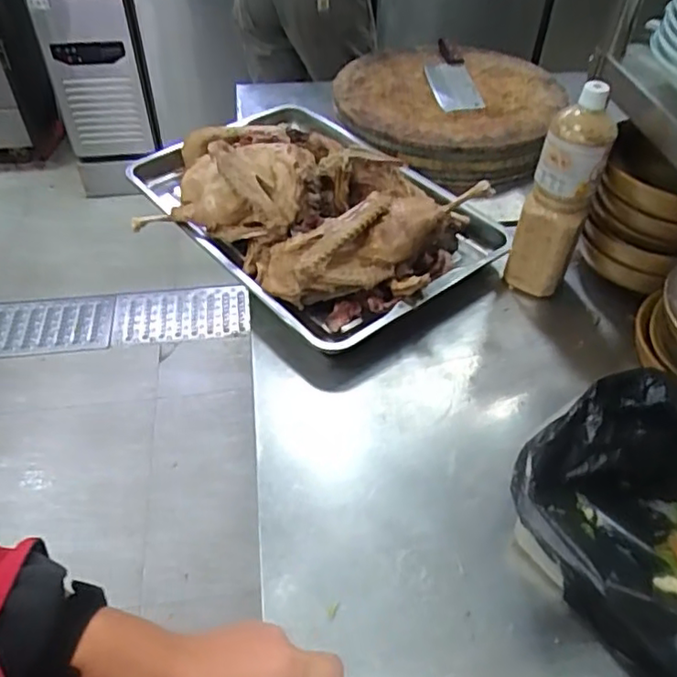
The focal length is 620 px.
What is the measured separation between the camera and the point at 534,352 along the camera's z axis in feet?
2.902

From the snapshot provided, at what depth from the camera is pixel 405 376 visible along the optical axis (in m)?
0.838

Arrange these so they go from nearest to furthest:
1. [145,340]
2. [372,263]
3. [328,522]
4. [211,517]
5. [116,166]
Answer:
1. [328,522]
2. [372,263]
3. [211,517]
4. [145,340]
5. [116,166]

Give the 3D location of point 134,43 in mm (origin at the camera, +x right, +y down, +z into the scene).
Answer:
(-718, -1036, 2164)

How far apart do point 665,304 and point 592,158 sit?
20.7 centimetres

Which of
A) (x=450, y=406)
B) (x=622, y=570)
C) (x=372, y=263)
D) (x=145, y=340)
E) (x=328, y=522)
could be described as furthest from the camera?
(x=145, y=340)

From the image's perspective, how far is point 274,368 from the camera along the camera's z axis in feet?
2.790

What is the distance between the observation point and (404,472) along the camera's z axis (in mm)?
728

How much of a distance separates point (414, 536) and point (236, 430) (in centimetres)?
115.8

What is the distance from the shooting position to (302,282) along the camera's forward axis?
2.792ft

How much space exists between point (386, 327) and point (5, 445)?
1.352 m

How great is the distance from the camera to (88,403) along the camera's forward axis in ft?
6.020

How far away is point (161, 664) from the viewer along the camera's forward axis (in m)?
0.369

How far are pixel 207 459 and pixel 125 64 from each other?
4.865ft

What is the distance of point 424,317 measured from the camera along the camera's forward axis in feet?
2.926

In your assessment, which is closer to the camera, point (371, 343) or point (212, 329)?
point (371, 343)

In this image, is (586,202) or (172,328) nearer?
(586,202)

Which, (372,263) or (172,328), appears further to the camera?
(172,328)

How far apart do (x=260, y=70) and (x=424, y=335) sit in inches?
64.62

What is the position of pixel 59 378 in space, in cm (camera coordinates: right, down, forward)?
(-86.6, 12.3, 190.8)

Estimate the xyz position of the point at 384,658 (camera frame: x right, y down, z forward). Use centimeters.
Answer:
(4.5, 31.1, 60.0)

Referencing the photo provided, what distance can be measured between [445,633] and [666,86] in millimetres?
687

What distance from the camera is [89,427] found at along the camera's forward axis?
1780mm
